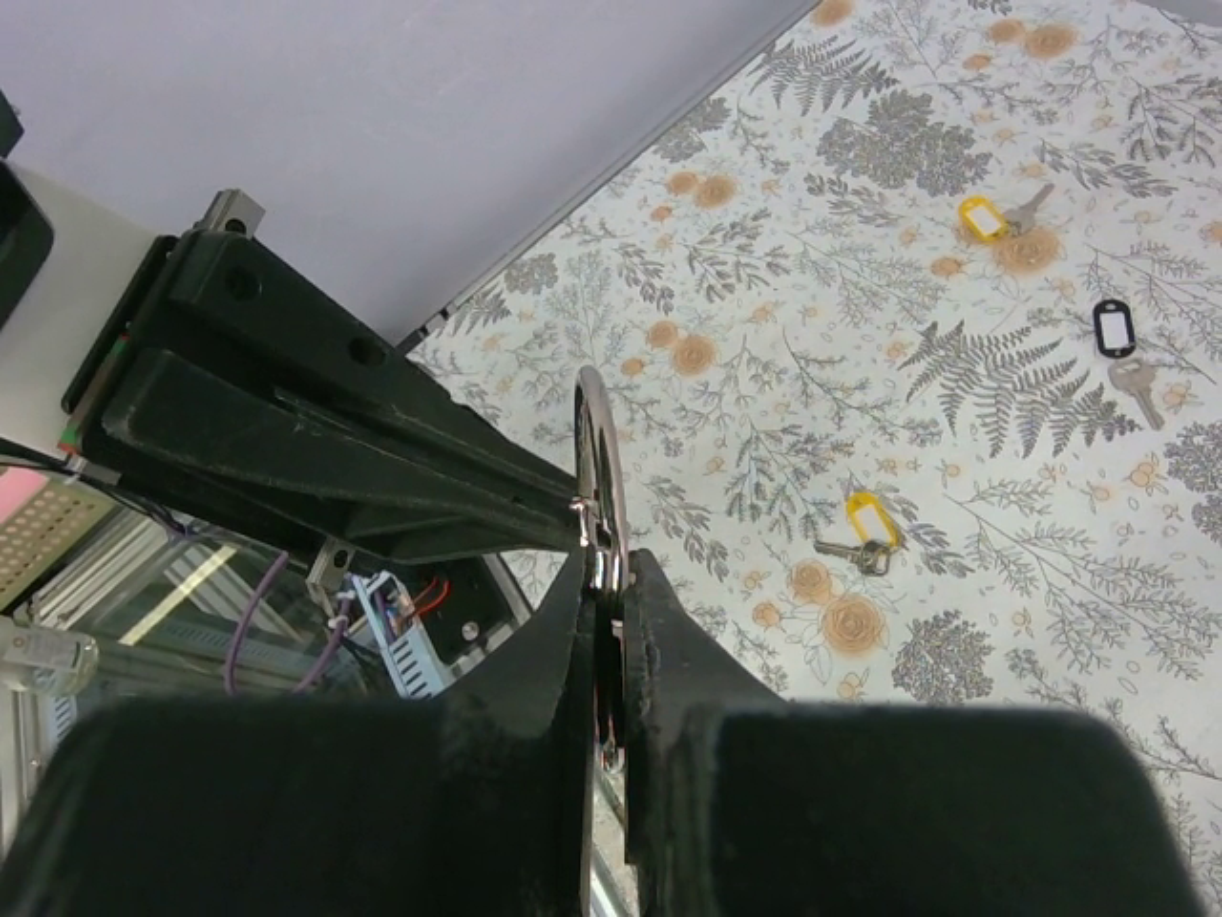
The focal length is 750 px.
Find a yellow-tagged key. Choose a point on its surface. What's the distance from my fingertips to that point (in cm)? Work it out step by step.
Where the fingertips would meet: at (614, 560), depth ≈ 14.9 cm
Yellow-tagged key: at (871, 524), depth ≈ 51.7 cm
Ahead = object depth - fingertip depth = 51.7 - 14.9 = 36.8 cm
Right of the fingertips ≈ 17.6 cm
Down from the fingertips ≈ 2.1 cm
Distance = √(ahead² + right² + down²) = √(36.8² + 17.6² + 2.1²) = 40.8 cm
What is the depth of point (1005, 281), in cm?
55.3
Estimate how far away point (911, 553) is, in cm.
49.9
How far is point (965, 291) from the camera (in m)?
0.564
